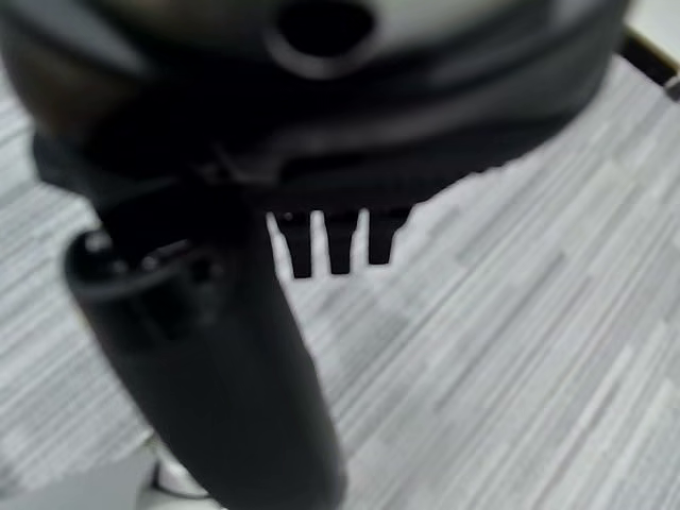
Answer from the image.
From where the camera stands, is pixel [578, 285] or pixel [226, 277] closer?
Pixel [226, 277].
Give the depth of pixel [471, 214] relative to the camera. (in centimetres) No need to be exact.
66 centimetres.
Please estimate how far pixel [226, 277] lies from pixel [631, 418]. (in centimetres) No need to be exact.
82 centimetres.
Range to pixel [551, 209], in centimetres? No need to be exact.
67 centimetres.
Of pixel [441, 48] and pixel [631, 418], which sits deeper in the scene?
Pixel [631, 418].
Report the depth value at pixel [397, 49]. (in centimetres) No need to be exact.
4 centimetres.
